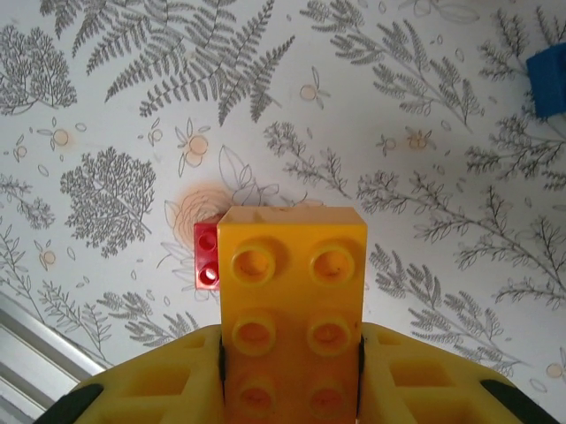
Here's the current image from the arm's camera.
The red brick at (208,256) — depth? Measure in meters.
0.164 m from the camera.

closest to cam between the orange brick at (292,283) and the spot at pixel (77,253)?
Looks like the orange brick at (292,283).

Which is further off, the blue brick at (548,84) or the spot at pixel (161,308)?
Farther: the spot at pixel (161,308)

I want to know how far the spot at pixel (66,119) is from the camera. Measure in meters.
I'd say 0.197 m.

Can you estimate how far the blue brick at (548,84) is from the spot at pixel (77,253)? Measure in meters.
Straight line: 0.271 m.

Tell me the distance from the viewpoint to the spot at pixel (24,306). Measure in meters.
I'd estimate 0.210 m.

